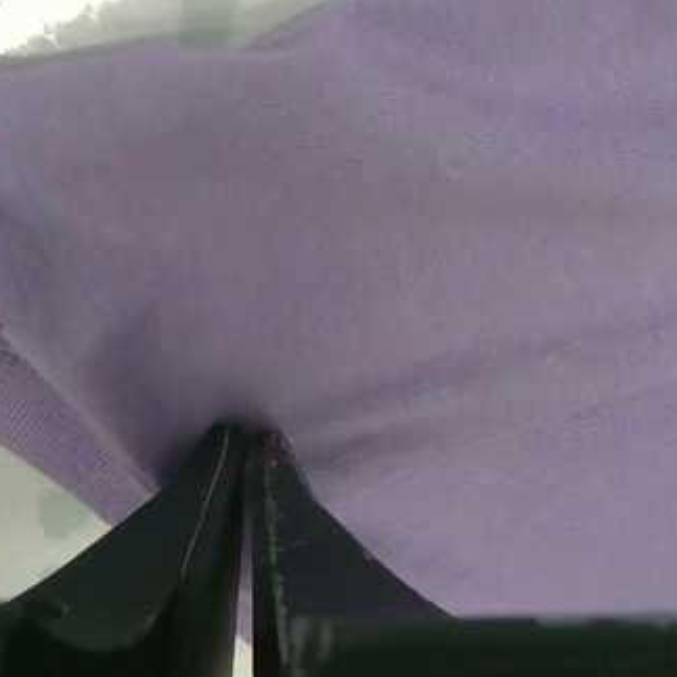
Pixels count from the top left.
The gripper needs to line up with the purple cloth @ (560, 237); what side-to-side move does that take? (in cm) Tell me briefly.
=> Something like 5.1 cm right.
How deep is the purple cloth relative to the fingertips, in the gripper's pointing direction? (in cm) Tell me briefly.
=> Looks like 1.4 cm.
